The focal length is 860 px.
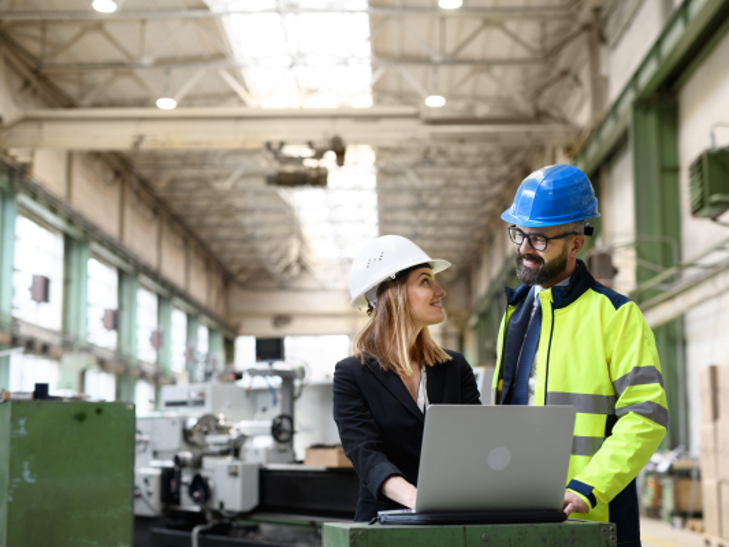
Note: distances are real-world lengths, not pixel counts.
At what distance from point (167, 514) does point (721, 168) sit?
6492 millimetres

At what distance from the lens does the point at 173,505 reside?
27.7 feet

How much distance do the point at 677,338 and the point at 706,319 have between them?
972 millimetres

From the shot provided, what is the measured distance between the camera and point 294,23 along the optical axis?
45.9ft

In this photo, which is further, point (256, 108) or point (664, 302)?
point (256, 108)

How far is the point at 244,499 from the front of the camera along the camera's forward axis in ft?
25.1

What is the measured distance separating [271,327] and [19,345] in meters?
18.0

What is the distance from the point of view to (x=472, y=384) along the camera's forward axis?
2.79 m

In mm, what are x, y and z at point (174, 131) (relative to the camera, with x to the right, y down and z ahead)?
(-3267, -2432, 14729)

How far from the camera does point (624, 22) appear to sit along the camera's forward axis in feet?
42.1

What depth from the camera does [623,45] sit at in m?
13.1

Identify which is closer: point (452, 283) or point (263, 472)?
point (263, 472)

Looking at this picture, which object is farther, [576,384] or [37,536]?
[37,536]

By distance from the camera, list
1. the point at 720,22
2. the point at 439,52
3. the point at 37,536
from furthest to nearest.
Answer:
the point at 439,52, the point at 720,22, the point at 37,536

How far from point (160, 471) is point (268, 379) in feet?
4.72

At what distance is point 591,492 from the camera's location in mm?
2331

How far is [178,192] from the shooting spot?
24.2m

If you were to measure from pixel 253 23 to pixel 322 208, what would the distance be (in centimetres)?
1057

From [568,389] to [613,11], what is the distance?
39.9ft

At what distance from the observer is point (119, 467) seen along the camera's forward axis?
540 centimetres

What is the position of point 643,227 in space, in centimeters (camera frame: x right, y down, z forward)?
(384, -63, 1177)

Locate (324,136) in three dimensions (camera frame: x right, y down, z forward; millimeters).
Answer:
(-675, -2339, 14574)

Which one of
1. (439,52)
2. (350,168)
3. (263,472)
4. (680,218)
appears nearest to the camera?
(263,472)
